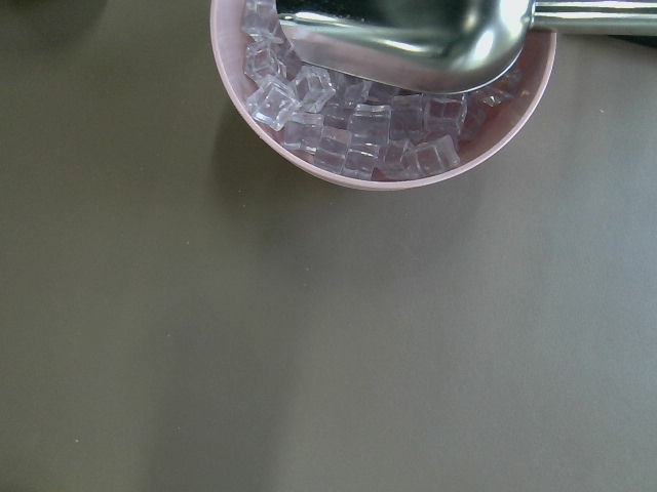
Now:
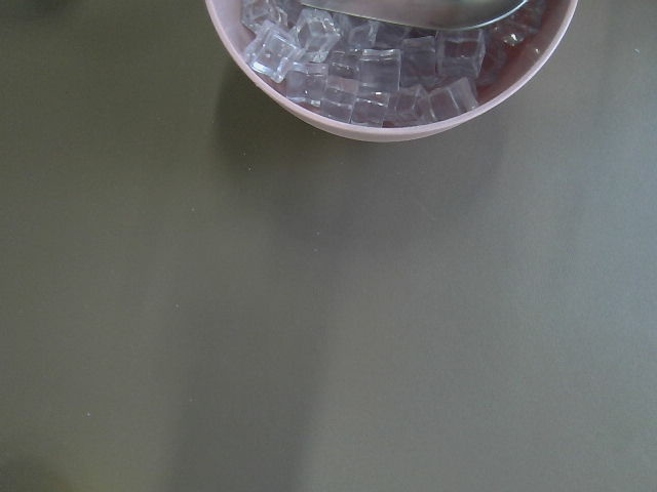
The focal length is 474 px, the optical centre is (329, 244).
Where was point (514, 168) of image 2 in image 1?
[490, 214]
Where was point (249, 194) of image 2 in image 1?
[243, 229]
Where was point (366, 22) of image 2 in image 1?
[361, 81]
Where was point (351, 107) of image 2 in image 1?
[344, 156]
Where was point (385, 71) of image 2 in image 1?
[376, 125]
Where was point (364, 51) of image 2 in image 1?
[358, 106]
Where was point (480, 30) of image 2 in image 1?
[464, 94]
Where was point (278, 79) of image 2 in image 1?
[277, 127]
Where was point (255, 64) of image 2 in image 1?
[257, 114]
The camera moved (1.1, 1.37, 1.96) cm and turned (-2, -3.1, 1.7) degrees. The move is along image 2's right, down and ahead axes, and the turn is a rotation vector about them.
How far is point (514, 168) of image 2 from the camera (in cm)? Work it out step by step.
Match in image 1: (490, 214)
Lens distortion: small
With the camera's turn undone = (490, 214) rotated by (2, 3.1, -1.7) degrees = (518, 191)
Disparity in y = 191 - 168 = 23 px
Pixels from centre = 191 - 244 = -53 px
Depth = (focal length · move down - pixels from centre · move ahead) / disparity = (474 · 1.37 - (-53) · 1.96) / 23 = (649.38 - (-103.88)) / 23 = 753.26 / 23 = 32.8 cm
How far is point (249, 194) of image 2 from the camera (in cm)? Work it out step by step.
Match in image 1: (243, 229)
Lens distortion: small
With the camera's turn undone = (243, 229) rotated by (2, 3.1, -1.7) degrees = (268, 215)
Disparity in y = 215 - 194 = 21 px
Pixels from centre = 215 - 244 = -29 px
Depth = (focal length · move down - pixels from centre · move ahead) / disparity = (474 · 1.37 - (-29) · 1.96) / 21 = (649.38 - (-56.84)) / 21 = 706.22 / 21 = 33.6 cm
